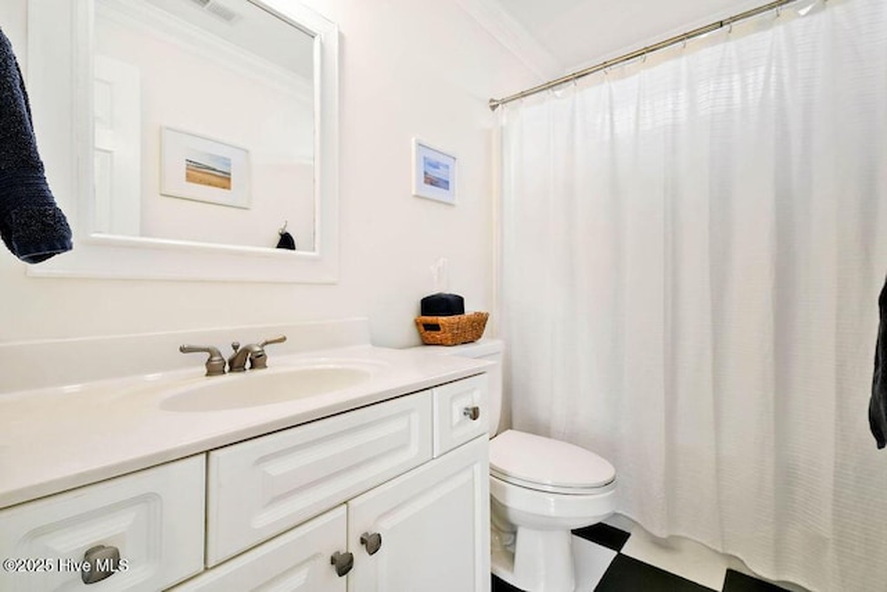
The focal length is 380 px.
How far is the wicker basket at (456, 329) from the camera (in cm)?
143.3
